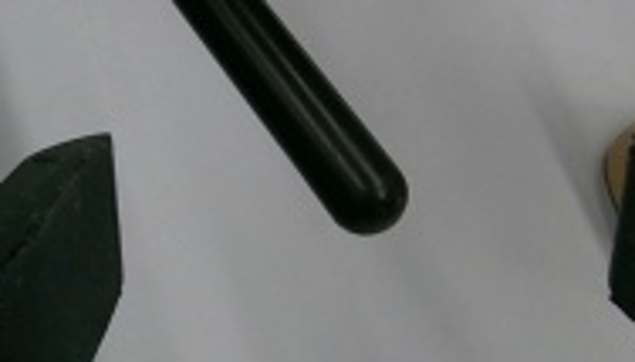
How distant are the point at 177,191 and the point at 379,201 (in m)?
0.143

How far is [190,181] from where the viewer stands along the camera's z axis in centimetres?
23.9

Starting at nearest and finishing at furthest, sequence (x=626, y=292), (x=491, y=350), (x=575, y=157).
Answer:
(x=626, y=292)
(x=491, y=350)
(x=575, y=157)

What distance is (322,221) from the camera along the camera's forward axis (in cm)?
25.1

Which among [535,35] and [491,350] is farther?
[535,35]

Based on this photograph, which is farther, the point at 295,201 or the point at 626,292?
the point at 295,201

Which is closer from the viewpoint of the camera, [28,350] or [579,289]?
[28,350]

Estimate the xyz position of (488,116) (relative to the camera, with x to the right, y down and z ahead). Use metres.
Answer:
(0.067, -0.026, 0.291)

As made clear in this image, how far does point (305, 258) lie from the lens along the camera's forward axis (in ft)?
0.801

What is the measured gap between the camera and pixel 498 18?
31.1 centimetres

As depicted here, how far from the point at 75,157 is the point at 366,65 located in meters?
0.196

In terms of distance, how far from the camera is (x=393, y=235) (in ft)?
0.849

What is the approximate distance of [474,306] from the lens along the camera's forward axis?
10.26 inches

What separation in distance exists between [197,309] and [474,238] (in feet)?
0.344

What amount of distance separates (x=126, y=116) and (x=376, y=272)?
98mm

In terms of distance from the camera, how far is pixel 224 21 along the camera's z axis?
0.370ft

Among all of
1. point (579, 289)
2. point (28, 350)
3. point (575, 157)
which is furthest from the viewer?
point (575, 157)

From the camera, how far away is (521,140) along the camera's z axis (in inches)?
11.51

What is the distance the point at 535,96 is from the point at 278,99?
0.218 m

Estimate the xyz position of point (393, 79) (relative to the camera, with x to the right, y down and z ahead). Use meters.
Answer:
(0.029, -0.039, 0.281)

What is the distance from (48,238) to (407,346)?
183 mm

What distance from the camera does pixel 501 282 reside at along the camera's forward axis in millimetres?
268

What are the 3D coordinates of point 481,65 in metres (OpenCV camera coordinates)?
(0.067, -0.047, 0.298)
